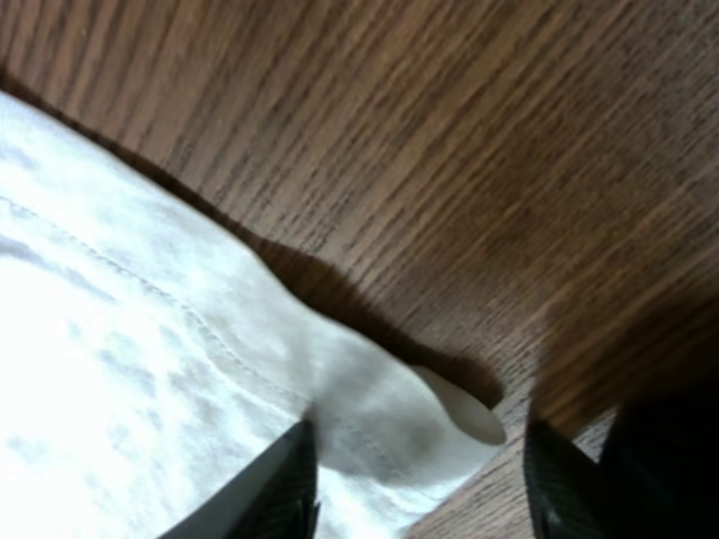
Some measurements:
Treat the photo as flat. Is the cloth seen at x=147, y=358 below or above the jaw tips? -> The cloth seen at x=147, y=358 appears above the jaw tips in the photo.
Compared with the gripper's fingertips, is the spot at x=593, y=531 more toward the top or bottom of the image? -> The spot at x=593, y=531 is nearer the bottom of the image than the gripper's fingertips.
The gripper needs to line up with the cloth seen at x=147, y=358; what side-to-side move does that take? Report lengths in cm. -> My estimate is 6.0 cm left.
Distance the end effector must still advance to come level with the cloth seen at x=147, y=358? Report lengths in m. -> 0.013 m more.
